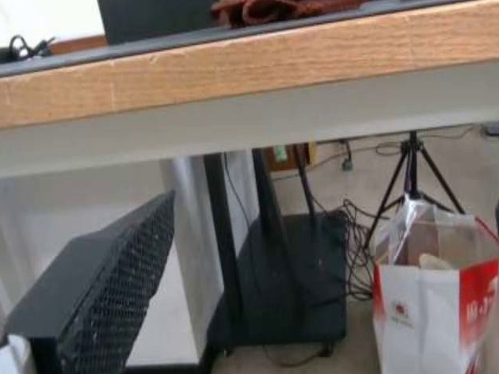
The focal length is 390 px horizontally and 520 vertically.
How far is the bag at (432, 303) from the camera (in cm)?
89.5
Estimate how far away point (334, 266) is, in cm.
132.9
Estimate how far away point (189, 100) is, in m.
0.216
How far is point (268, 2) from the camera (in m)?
0.288
